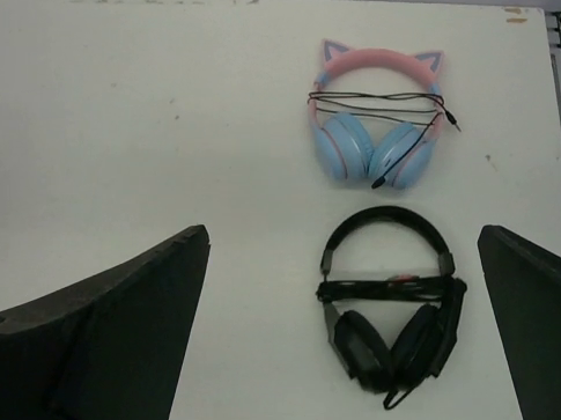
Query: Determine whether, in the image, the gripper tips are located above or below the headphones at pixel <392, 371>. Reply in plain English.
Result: In the image, the gripper tips are above the headphones at pixel <392, 371>.
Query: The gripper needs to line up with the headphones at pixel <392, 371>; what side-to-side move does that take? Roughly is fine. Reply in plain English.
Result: 5cm to the right, more or less.
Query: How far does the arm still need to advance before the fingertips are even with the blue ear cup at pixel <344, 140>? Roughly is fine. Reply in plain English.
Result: Around 29cm to go.
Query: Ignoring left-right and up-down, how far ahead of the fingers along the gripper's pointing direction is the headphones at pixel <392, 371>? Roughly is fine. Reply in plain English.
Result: Approx. 6cm.
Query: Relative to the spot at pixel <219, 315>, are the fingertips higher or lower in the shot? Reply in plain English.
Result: In the shot, the fingertips appear higher than the spot at pixel <219, 315>.
